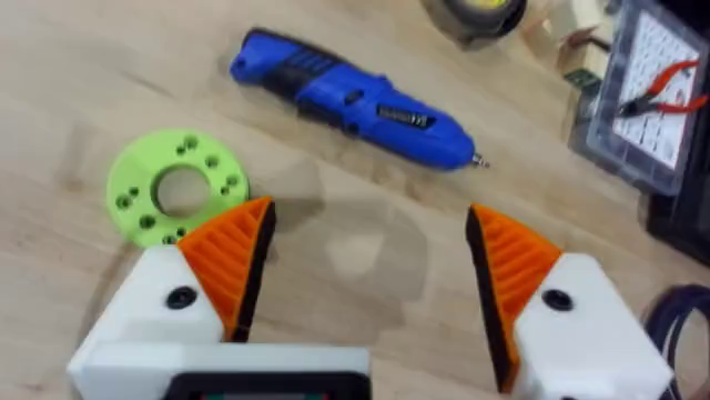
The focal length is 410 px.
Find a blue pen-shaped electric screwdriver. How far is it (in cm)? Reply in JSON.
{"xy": [344, 96], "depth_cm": 30.3}
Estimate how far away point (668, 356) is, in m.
0.42
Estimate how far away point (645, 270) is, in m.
0.45
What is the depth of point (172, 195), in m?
0.29
